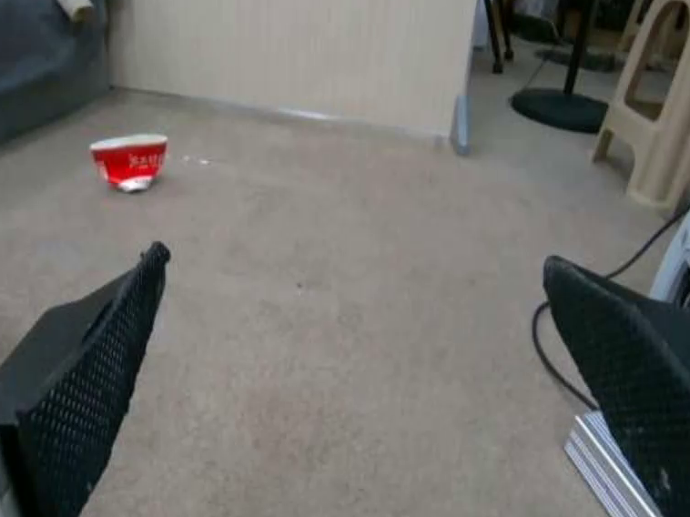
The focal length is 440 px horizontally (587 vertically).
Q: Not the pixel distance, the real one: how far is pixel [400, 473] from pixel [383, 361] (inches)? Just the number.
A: 6.0
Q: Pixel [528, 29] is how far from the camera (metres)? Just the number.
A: 3.262
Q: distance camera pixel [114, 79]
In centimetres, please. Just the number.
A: 149.7
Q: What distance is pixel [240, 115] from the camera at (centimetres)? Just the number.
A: 140.8
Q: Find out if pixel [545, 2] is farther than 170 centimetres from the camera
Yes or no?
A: yes
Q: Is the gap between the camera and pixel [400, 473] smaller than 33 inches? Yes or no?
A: yes
